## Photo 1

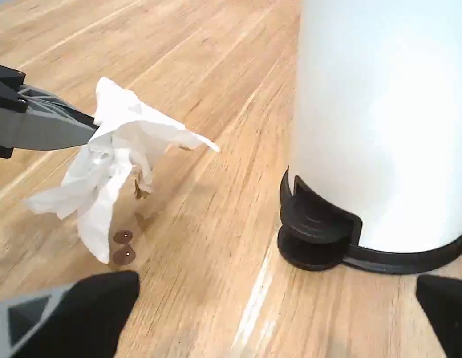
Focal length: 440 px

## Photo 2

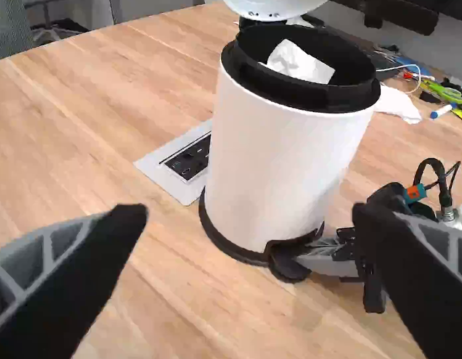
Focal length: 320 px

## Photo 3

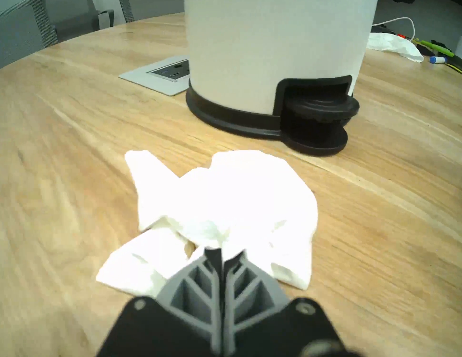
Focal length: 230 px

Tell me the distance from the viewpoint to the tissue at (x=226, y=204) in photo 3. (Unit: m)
~0.127 m
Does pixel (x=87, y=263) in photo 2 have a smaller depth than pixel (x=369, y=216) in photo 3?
yes
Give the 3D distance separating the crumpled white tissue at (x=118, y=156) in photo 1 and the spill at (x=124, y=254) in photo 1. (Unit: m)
~0.100 m
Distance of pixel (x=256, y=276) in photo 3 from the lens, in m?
~0.086 m
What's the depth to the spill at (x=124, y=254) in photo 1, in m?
~0.358 m
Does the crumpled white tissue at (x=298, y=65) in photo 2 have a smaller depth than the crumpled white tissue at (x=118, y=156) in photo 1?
no
